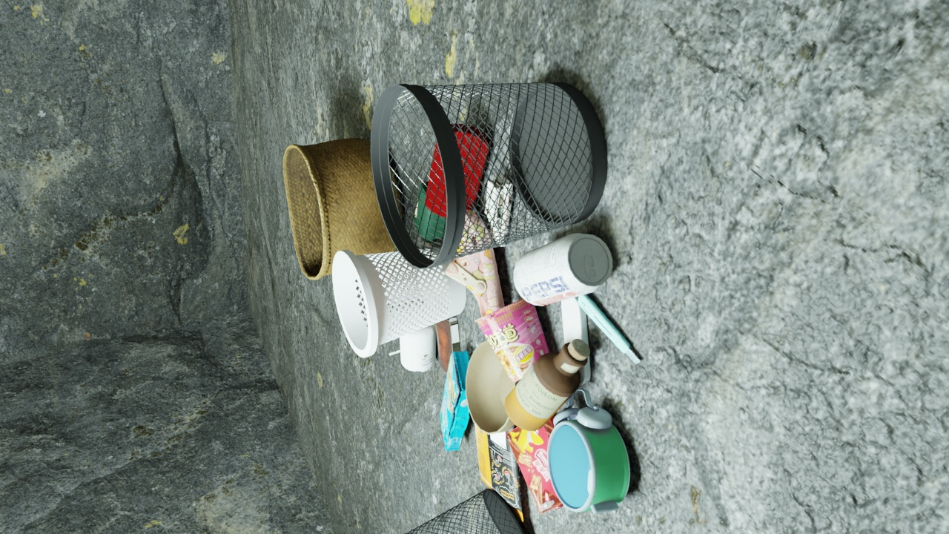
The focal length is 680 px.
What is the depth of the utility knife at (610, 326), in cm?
88.2
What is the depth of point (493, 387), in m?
1.097
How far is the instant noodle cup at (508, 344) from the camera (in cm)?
102.9
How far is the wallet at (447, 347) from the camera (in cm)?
135.0
